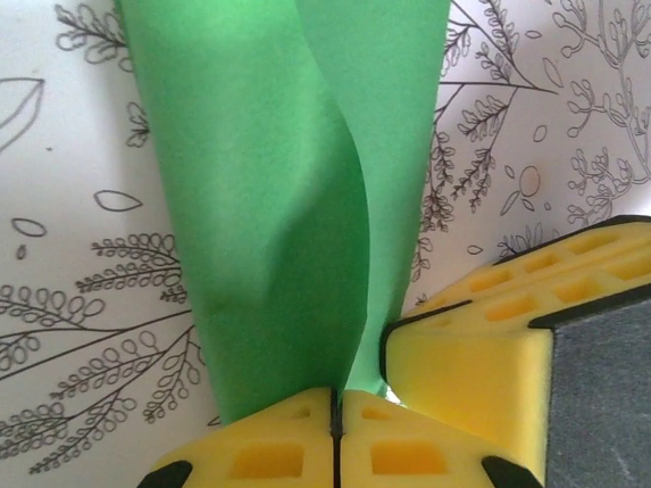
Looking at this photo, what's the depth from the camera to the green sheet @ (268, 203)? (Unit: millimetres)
76 mm

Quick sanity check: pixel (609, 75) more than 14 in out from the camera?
no

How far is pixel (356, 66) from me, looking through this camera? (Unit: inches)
3.3 in

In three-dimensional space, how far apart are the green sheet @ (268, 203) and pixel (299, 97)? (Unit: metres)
0.019 m

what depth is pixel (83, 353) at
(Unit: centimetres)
7.4 cm

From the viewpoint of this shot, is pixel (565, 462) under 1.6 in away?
no

